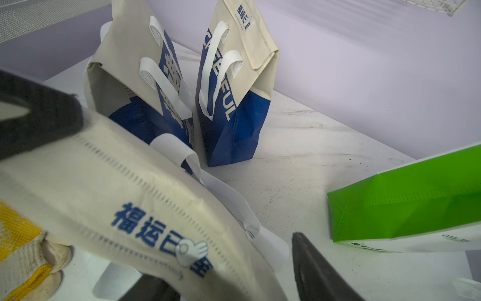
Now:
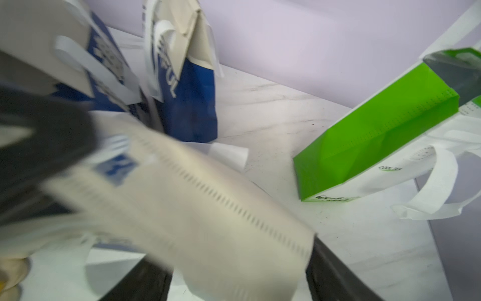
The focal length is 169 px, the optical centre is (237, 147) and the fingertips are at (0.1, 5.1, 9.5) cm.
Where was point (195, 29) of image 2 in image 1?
[267, 66]
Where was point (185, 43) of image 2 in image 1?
[255, 76]
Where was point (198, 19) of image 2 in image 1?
[273, 58]
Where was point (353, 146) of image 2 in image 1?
[408, 201]
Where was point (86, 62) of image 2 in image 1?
[161, 81]
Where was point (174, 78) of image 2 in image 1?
[233, 103]
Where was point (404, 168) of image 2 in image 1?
[472, 241]
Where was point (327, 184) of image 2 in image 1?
[370, 234]
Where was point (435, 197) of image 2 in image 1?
out of view
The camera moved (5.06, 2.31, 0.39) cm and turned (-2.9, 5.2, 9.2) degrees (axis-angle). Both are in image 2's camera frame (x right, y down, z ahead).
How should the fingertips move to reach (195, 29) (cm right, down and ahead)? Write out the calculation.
In image 1: (267, 66)
Lens distortion: small
Corrected for the turn = (267, 66) rotated by (2.9, -5.2, -9.2) degrees = (238, 53)
Parallax in x = 238 − 195 = 43 px
Pixels from centre = 238 − 237 = 1 px
Depth = (focal length × move right − pixels from centre × move ahead) / parallax = (169 × 5.06 − 1 × 0.39) / 43 = (855.14 − 0.39) / 43 = 854.75 / 43 = 19.9 cm
Right of the camera ≈ -5.0 cm
Down from the camera ≈ -12.9 cm
From the fingertips = (right, down, depth) − fingertips = (-5.0, -12.9, 19.9) − (0.1, 5.1, 9.5) = (-5.1, -18.0, 10.4) cm
Between the fingers? no
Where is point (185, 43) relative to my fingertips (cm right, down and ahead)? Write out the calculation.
In image 1: (255, 76)
Lens distortion: small
Corrected for the turn = (255, 76) rotated by (2.9, -5.2, -9.2) degrees = (227, 65)
Parallax in x = 227 − 185 = 42 px
Pixels from centre = 227 − 237 = -10 px
Depth = (focal length × move right − pixels from centre × move ahead) / parallax = (169 × 5.06 − (-10) × 0.39) / 42 = (855.14 − (-3.9)) / 42 = 859.04 / 42 = 20.5 cm
Right of the camera ≈ -6.3 cm
Down from the camera ≈ -11.8 cm
From the fingertips = (right, down, depth) − fingertips = (-6.3, -11.8, 20.5) − (0.1, 5.1, 9.5) = (-6.4, -16.9, 11.0) cm
Between the fingers? no
